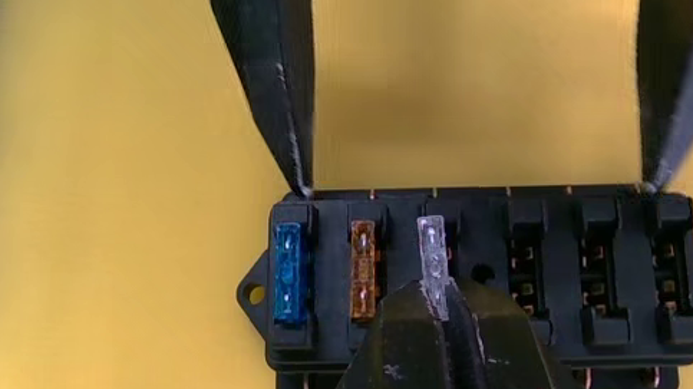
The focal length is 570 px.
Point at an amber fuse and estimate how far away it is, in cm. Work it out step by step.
Location: (363, 274)
Edges: (365, 220), (365, 322)
Size in the image = 322 - 220 = 102 px
Real size ≈ 2.1 cm
Depth = focal length · real size / size in the image = 570 · 2.1 / 102 = 11.7 cm
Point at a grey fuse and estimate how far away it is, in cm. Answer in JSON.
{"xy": [432, 247], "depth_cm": 10.5}
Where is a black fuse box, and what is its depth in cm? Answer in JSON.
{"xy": [531, 286], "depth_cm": 11.9}
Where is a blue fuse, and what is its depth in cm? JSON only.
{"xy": [290, 273], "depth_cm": 11.5}
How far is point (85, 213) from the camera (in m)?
0.152
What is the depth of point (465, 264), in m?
0.119
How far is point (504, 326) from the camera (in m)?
0.076
